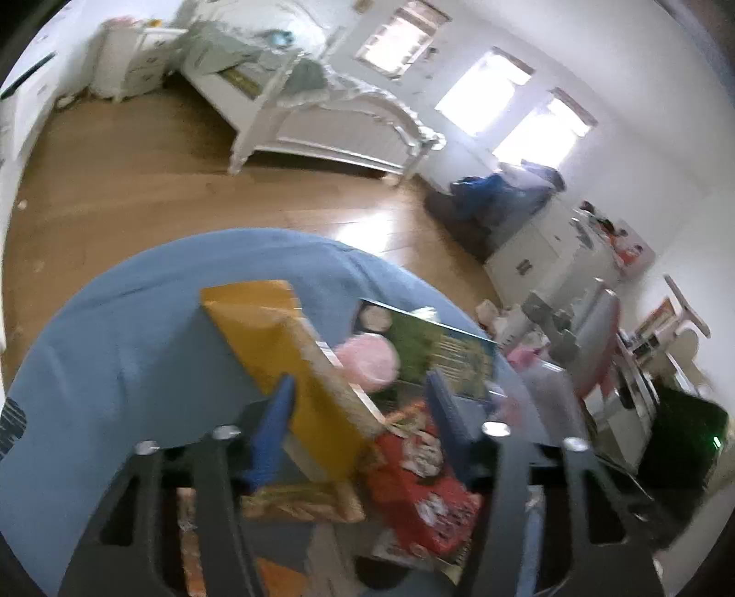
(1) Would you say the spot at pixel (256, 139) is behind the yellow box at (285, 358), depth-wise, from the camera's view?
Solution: Yes
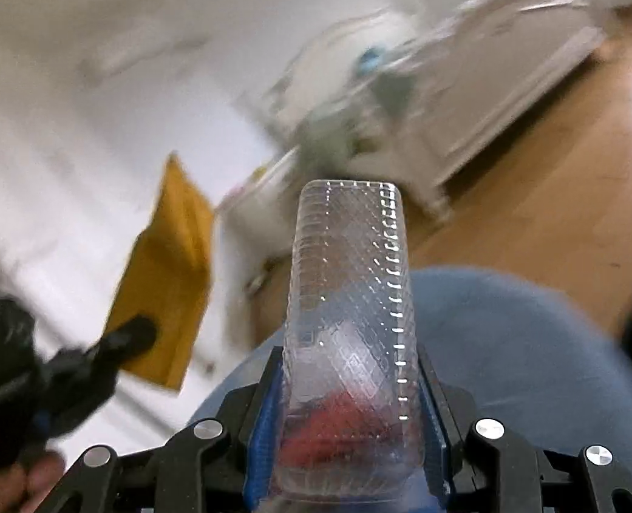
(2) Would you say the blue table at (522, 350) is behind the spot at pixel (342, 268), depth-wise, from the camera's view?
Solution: Yes
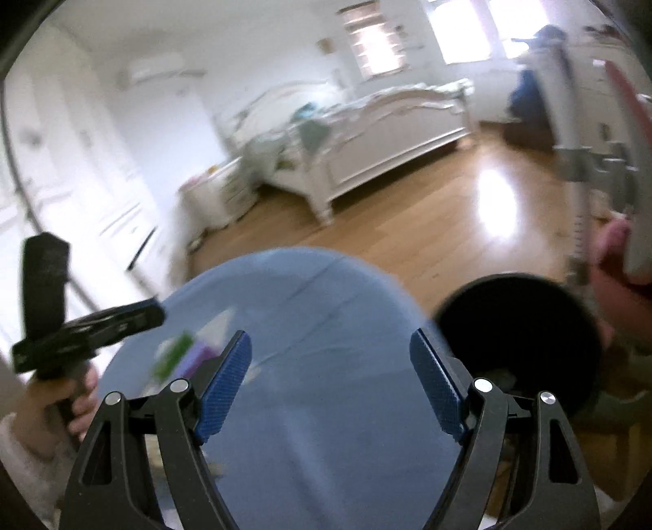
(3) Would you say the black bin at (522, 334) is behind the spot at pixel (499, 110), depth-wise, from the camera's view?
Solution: No
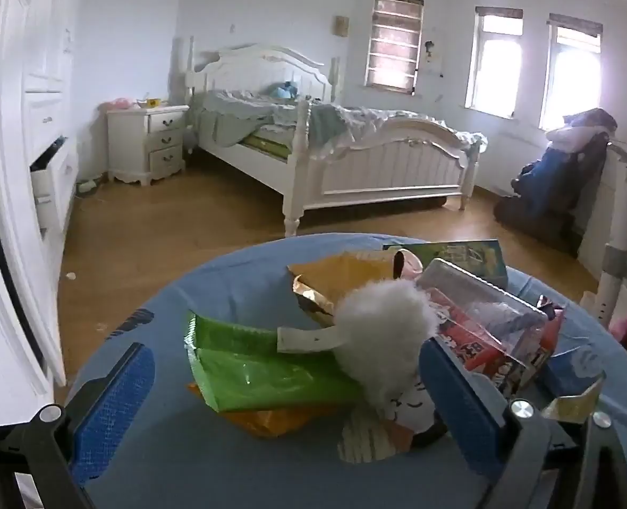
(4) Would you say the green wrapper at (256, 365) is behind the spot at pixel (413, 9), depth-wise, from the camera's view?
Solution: No
